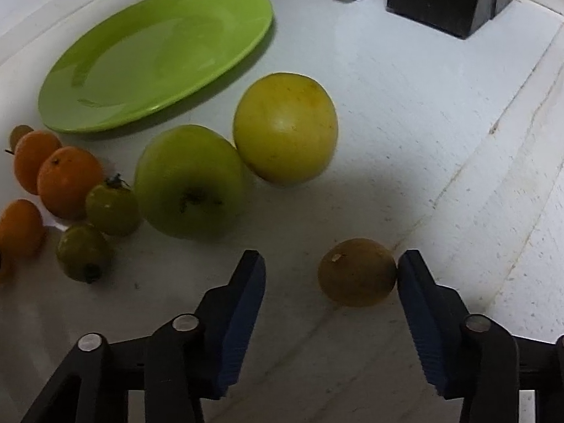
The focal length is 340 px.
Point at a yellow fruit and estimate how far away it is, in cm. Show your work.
Pixel: (285, 117)
Opposite edges: (285, 73), (285, 184)
Apparent size = 184 - 73 = 111 px
Physical size ≈ 4.9 cm
Depth = focal length * physical size / apparent size = 340 * 4.9 / 111 = 15.0 cm
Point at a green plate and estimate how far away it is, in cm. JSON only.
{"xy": [174, 42], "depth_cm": 26.2}
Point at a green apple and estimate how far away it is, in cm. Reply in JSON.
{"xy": [192, 178], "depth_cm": 12.2}
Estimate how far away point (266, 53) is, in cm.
24.5
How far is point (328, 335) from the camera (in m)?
0.121
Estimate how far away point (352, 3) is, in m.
0.298
